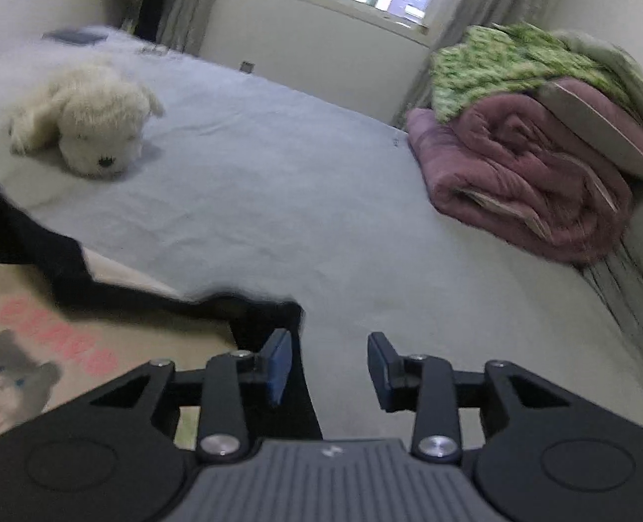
Pixel <138, 200> has a depth from the camera of 41 centimeters.
From the viewpoint of this photo, pixel <115, 163> is 43 centimeters away.
The distance from the camera to pixel <485, 85> comes out to 73 centimeters.
The camera sees pixel <445, 378> at a depth of 9 centimeters.
The depth of pixel <134, 323> is 27 centimeters.
Out of pixel <530, 55> and pixel <157, 151>, the one further from the camera is pixel <530, 55>.
Between pixel <530, 55> and pixel <138, 200>, the distance is 91 centimeters.
